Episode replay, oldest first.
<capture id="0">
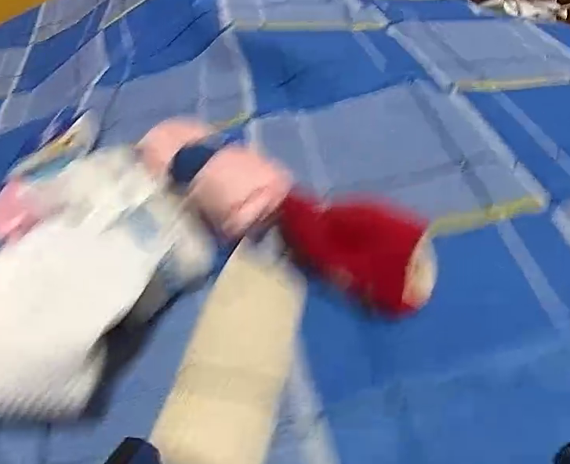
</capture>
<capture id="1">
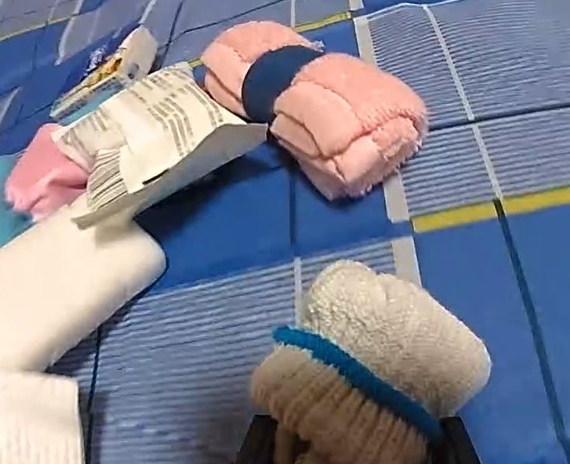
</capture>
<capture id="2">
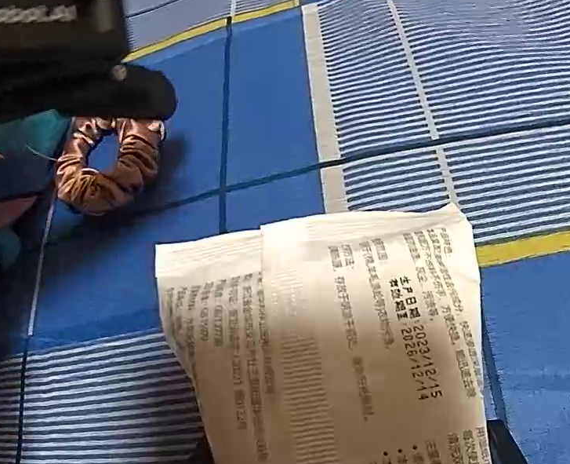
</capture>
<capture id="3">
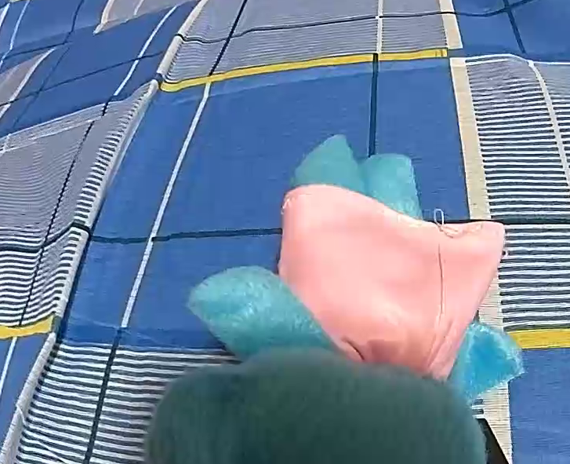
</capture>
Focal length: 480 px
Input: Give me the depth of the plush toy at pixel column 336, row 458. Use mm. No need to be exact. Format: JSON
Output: {"answer_mm": 76}
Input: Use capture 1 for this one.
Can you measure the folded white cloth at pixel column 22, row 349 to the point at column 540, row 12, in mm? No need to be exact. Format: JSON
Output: {"answer_mm": 289}
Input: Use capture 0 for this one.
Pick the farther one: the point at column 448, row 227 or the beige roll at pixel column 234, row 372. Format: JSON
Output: {"answer": "point at column 448, row 227"}
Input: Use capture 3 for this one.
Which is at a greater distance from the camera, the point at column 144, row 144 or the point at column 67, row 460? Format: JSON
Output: {"answer": "point at column 144, row 144"}
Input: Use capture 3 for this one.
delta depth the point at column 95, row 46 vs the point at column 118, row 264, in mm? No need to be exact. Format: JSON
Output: {"answer_mm": 159}
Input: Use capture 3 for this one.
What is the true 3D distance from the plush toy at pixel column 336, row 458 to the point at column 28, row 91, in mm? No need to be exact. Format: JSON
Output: {"answer_mm": 389}
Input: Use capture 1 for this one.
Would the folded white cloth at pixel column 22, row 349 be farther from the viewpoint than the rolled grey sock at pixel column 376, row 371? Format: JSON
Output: {"answer": true}
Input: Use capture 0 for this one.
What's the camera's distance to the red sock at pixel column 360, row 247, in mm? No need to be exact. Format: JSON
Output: {"answer_mm": 232}
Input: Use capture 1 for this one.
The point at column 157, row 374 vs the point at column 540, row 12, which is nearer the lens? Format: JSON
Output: {"answer": "point at column 157, row 374"}
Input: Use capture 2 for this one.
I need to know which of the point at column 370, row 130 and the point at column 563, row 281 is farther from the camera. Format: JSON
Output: {"answer": "point at column 370, row 130"}
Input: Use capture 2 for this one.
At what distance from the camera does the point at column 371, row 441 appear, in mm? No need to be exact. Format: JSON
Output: {"answer_mm": 87}
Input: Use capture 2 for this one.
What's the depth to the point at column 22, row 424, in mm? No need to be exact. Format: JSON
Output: {"answer_mm": 162}
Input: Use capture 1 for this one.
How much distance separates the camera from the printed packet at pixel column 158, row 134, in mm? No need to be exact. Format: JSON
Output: {"answer_mm": 198}
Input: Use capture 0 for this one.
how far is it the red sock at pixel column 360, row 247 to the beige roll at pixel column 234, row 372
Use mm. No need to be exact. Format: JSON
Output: {"answer_mm": 87}
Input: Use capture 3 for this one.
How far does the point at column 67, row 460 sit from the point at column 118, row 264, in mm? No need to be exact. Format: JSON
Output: {"answer_mm": 86}
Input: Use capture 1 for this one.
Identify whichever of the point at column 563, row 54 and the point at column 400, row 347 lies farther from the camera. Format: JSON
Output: {"answer": "point at column 563, row 54"}
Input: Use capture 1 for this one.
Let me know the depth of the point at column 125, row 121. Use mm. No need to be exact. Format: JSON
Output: {"answer_mm": 215}
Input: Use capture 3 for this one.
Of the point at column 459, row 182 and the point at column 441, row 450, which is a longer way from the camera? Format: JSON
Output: {"answer": "point at column 459, row 182"}
